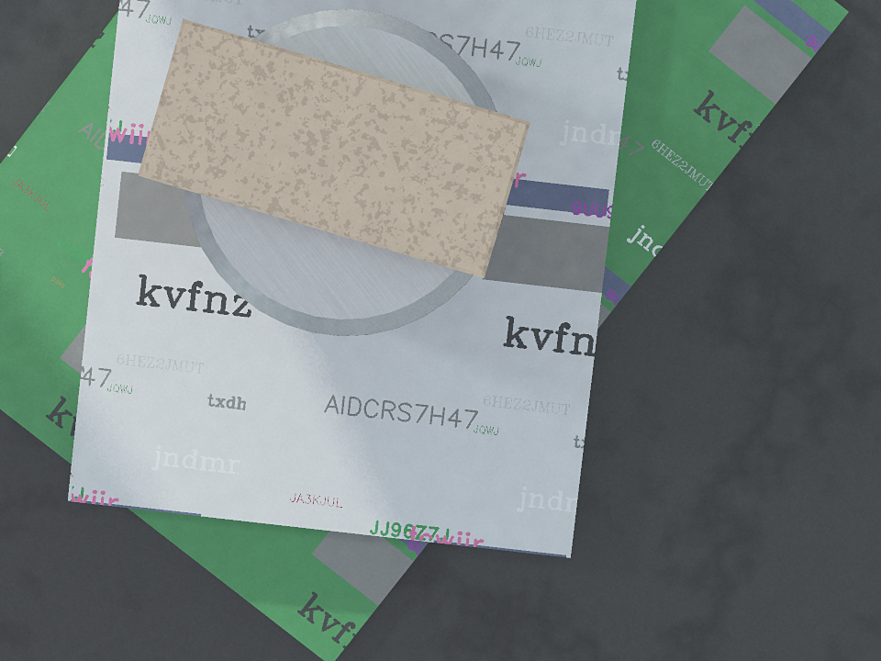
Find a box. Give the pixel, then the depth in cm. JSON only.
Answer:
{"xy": [333, 148], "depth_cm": 46.4}

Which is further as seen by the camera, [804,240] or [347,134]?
[804,240]

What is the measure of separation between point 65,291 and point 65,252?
0.036 feet

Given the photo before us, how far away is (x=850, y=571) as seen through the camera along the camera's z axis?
2.086ft

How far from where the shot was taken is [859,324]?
631 mm

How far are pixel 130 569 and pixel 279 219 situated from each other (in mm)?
176

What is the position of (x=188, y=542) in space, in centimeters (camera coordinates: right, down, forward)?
(-7.2, 6.0, 62.6)

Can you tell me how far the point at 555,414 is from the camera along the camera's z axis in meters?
0.610

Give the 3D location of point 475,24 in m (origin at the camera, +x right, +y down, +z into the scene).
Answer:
(0.010, -0.084, 0.603)

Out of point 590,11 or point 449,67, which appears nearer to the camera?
point 449,67

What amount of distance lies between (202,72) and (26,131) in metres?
0.170

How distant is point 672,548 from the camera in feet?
2.085

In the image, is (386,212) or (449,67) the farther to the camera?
(449,67)

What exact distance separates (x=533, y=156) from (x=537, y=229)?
2.0 centimetres

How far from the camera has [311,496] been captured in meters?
0.611

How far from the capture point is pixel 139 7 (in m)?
0.603

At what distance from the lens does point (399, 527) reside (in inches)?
24.08

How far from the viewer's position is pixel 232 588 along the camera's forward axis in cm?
62.6
